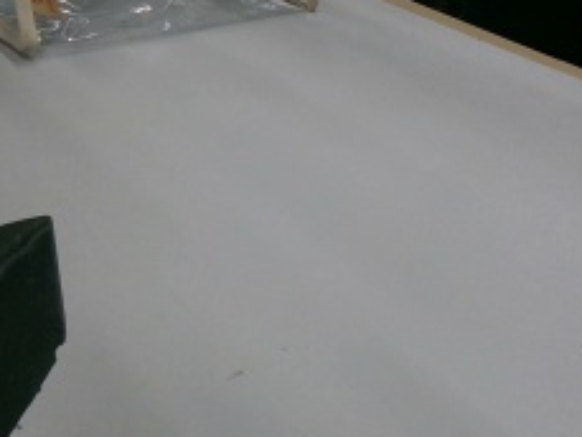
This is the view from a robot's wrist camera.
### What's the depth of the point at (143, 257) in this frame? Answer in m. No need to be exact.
0.21 metres

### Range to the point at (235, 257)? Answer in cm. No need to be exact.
21 centimetres

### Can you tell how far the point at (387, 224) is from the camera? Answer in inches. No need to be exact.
10 inches

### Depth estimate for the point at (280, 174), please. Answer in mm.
264 millimetres

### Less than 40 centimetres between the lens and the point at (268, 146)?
yes

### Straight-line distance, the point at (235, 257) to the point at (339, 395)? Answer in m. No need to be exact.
0.07 metres

